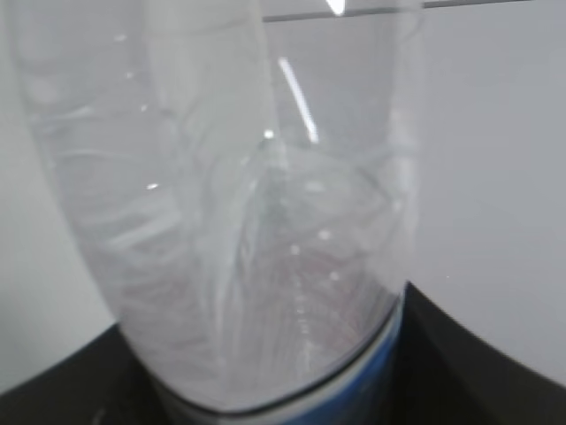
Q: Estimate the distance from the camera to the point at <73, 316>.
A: around 27 centimeters
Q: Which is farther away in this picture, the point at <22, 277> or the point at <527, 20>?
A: the point at <527, 20>
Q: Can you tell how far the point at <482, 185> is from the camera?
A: around 27 centimeters
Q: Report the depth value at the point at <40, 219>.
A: around 25 centimeters
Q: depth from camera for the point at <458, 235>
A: around 26 centimeters
